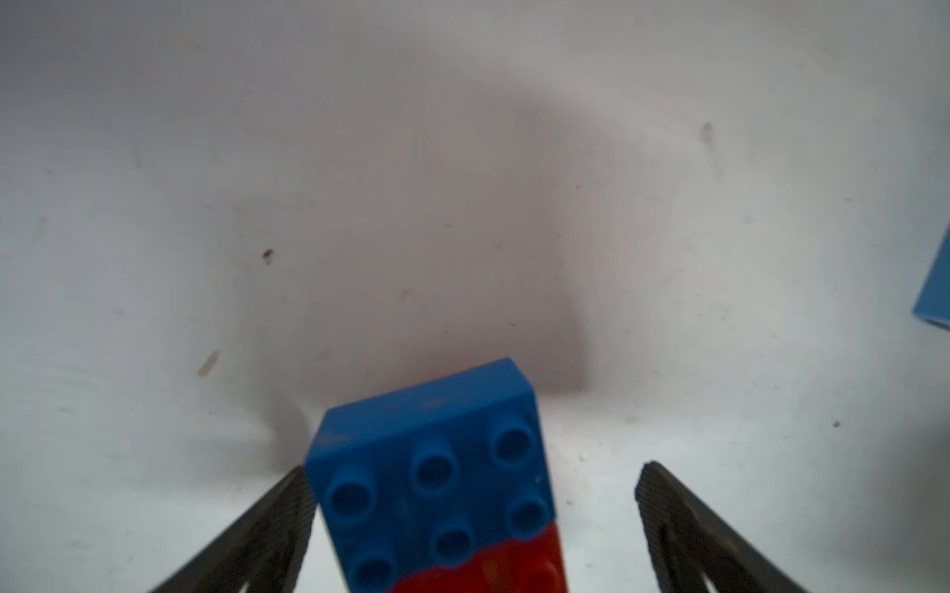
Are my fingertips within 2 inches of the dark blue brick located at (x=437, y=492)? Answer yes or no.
Yes.
